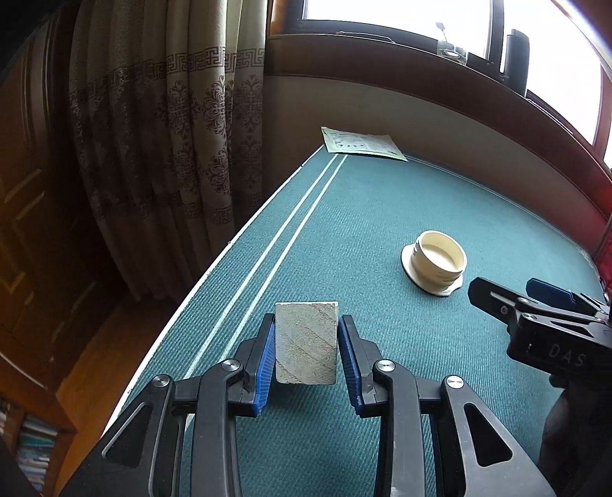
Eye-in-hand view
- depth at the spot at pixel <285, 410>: 11.0 cm
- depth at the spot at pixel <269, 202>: 23.8 cm
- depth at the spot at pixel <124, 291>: 84.9 cm
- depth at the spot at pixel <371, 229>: 22.3 cm
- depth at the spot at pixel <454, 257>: 18.6 cm
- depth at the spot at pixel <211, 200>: 54.7 cm
